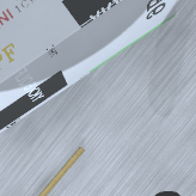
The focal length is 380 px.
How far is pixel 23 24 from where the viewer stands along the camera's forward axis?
181 mm

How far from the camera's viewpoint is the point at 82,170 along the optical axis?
0.682ft

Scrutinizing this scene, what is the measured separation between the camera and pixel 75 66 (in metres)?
0.207

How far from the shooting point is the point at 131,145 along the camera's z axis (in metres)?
0.210

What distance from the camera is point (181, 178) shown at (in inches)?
7.97

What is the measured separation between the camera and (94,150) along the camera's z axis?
0.692ft

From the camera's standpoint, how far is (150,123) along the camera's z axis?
21.3cm
